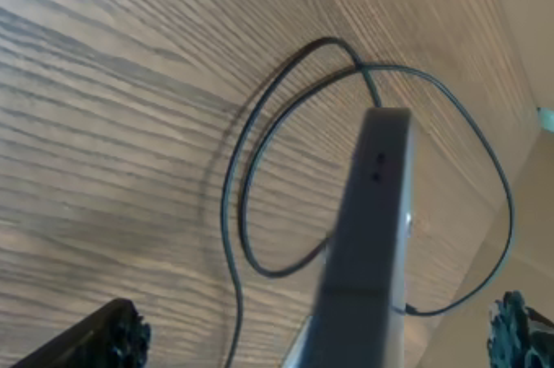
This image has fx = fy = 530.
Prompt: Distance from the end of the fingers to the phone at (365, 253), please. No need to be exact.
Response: 4 cm from the fingertips.

